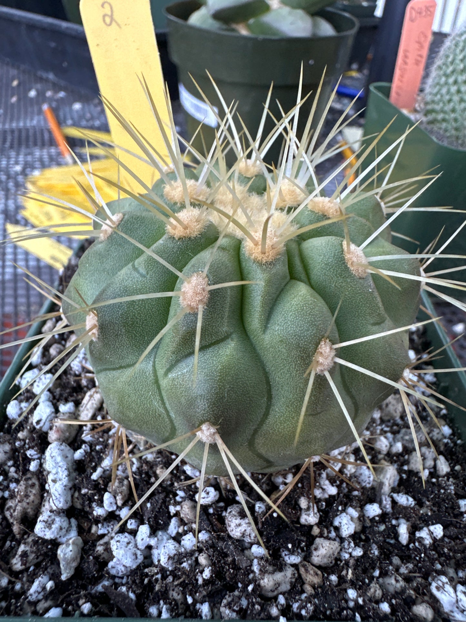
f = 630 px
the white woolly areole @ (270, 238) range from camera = 4.7 inches
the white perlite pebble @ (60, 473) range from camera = 5.7 inches
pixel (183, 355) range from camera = 4.6 inches
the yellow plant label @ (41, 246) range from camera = 8.4 inches
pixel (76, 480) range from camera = 5.7 inches
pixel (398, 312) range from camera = 5.0 inches
